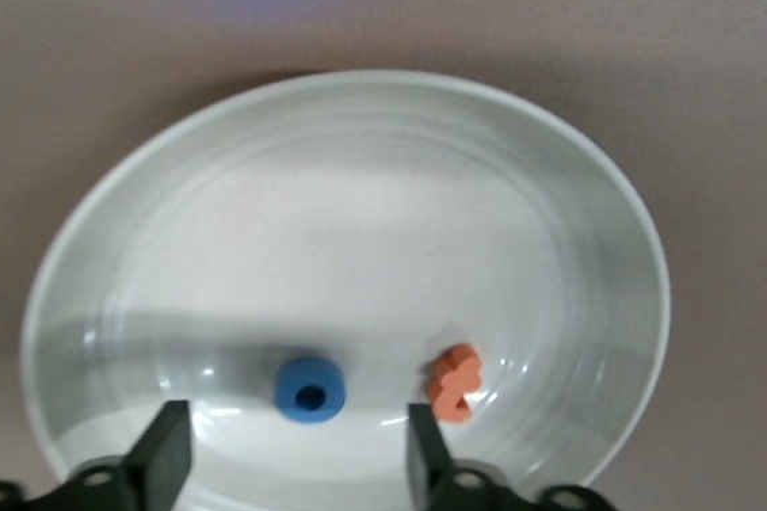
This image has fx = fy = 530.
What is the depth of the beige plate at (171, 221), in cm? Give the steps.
Real size ≈ 18.8 cm
Edge pixels: (25, 315), (670, 315)
Size in the image = 670 − 25 = 645 px
Distance = focal length × real size ÷ size in the image = 530 × 18.8 ÷ 645 = 15.4 cm
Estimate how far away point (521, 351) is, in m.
0.190
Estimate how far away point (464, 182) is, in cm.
15.9
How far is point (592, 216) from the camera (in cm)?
15.7
